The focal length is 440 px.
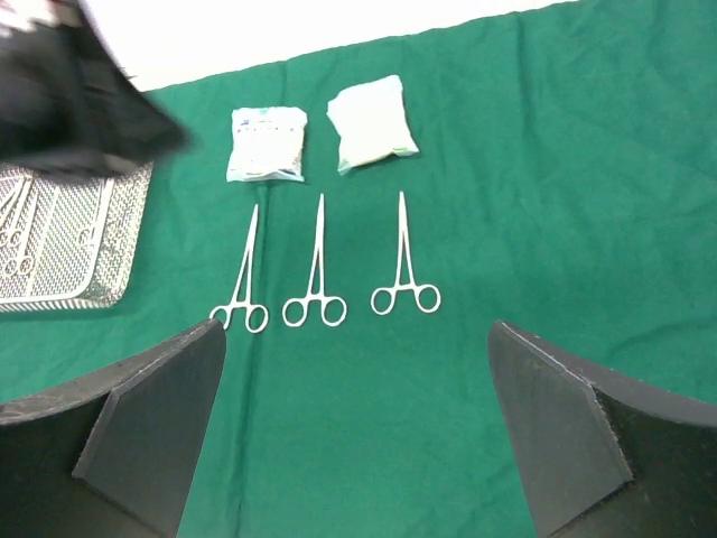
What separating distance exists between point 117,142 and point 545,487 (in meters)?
0.307

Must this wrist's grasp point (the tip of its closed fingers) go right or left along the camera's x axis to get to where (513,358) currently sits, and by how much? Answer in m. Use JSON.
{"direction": "right", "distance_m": 0.047}

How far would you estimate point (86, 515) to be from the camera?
3.00 inches

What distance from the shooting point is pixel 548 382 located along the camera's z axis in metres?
0.100

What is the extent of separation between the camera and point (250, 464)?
1.436ft

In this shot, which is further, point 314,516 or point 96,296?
point 96,296

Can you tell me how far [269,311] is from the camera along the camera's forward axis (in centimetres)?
48.8

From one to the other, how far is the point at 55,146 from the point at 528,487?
0.285 metres

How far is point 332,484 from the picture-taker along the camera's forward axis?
0.411m

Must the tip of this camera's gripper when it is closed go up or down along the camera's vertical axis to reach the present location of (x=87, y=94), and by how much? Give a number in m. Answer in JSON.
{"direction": "up", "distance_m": 0.124}

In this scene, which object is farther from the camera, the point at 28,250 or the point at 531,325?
the point at 28,250

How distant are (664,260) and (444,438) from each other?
25.8 centimetres

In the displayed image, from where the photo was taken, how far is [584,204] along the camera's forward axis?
0.433 m

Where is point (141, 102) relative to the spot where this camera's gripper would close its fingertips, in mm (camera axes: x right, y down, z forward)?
(-147, -134, 156)

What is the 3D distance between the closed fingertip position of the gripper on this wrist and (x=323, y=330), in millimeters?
320

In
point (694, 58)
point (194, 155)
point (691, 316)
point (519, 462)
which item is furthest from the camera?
point (194, 155)

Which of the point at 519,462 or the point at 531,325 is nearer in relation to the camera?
the point at 519,462

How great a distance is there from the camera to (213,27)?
0.651 metres

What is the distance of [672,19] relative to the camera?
47.3 centimetres

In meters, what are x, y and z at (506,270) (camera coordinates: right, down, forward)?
(0.148, 0.003, 0.433)

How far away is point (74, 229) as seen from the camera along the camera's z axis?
0.609 m

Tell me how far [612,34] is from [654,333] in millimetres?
336

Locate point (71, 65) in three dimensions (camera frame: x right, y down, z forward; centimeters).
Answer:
(-16.0, -11.3, 24.5)

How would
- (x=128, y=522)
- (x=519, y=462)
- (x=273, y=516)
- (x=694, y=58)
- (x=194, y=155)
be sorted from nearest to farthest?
(x=128, y=522) < (x=519, y=462) < (x=273, y=516) < (x=694, y=58) < (x=194, y=155)

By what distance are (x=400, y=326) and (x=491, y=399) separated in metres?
0.108

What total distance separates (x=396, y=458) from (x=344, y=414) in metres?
0.064

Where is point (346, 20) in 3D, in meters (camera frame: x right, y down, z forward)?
(-0.013, -0.347, 0.616)
